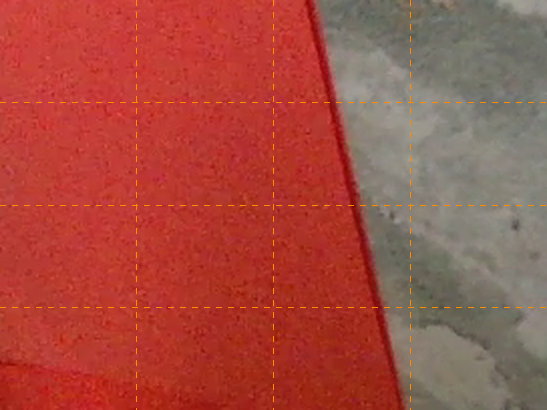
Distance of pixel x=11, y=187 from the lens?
10.4 centimetres

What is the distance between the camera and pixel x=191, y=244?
8.2 centimetres

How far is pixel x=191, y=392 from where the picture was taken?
9.1 centimetres

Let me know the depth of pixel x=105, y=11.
7.9 centimetres

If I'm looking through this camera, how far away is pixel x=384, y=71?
6.1 centimetres

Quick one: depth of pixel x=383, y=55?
6.1 centimetres

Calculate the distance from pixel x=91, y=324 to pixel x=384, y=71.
5.7 centimetres

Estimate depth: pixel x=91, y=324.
10.1 centimetres

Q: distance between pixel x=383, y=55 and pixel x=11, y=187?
6.2 centimetres

